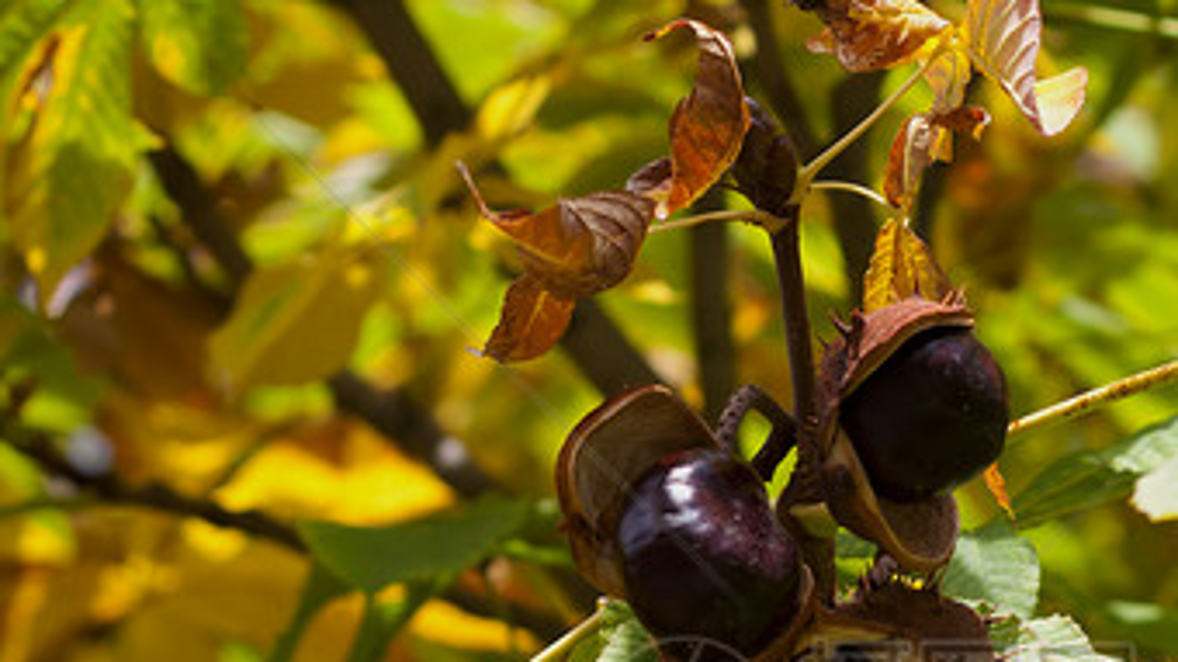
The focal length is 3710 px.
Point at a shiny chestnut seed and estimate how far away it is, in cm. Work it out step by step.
Pixel: (708, 556)
Opposite edges: (663, 462), (753, 653)
Apparent size = sqrt((753 - 663)**2 + (653 - 462)**2) = 211 px
Physical size ~ 3.1 cm
Depth = focal length * physical size / apparent size = 3710 * 3.1 / 211 = 54.5 cm
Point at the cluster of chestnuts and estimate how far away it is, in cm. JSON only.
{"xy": [784, 563], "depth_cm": 55.2}
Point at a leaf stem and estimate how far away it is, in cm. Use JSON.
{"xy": [1141, 382], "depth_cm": 59.8}
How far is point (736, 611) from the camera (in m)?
0.55
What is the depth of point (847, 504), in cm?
56.3
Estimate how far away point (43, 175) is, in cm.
77.3
